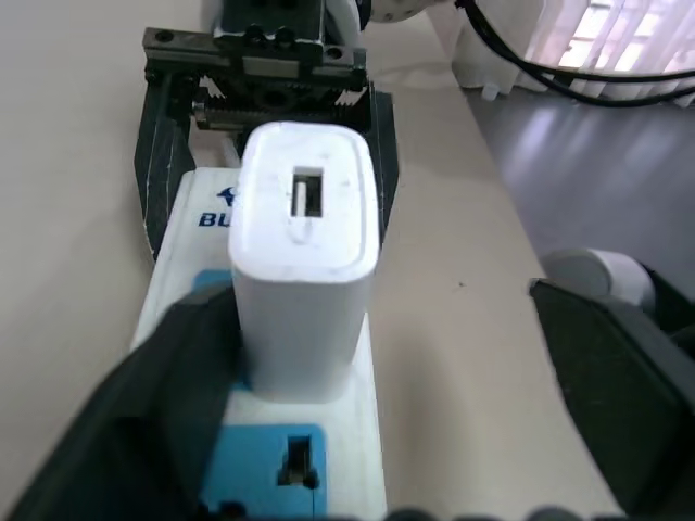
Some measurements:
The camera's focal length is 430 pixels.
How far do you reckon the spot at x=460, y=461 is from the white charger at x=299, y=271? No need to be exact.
4 in

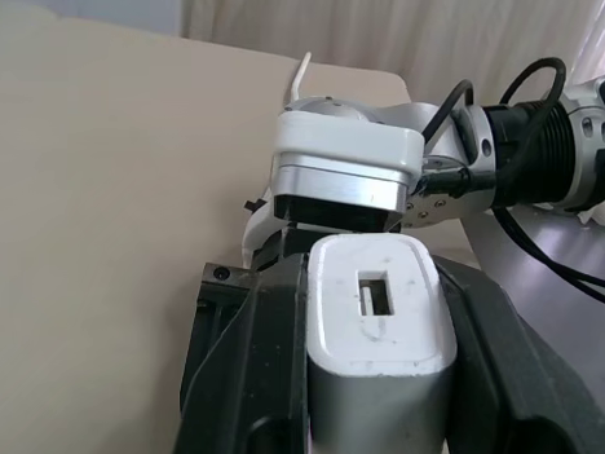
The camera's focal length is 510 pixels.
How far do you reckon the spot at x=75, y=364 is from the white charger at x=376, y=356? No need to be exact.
8 in

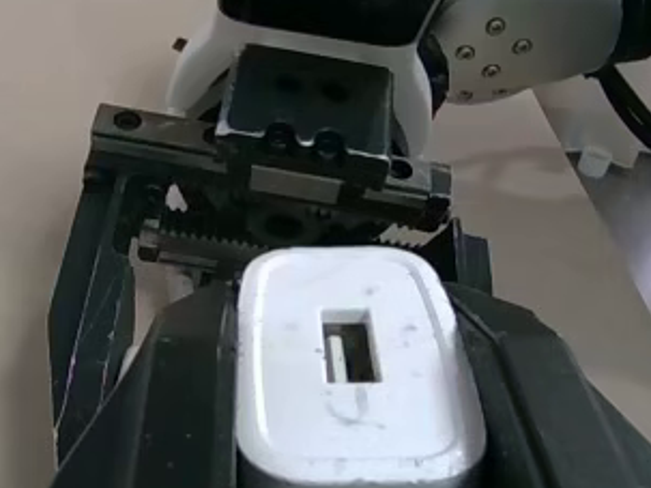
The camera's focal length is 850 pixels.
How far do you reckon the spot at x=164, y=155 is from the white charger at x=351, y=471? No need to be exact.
5 in

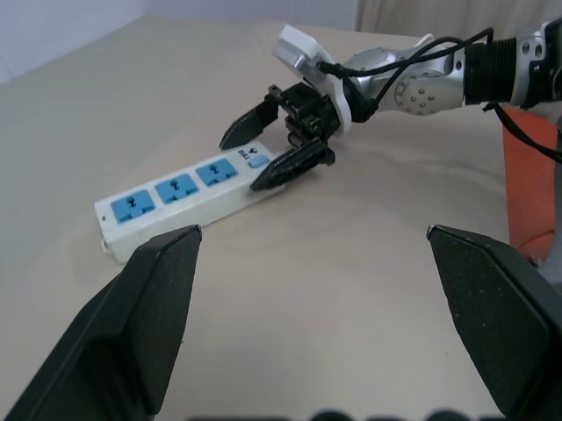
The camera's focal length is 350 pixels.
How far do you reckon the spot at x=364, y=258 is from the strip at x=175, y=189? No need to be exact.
7 in

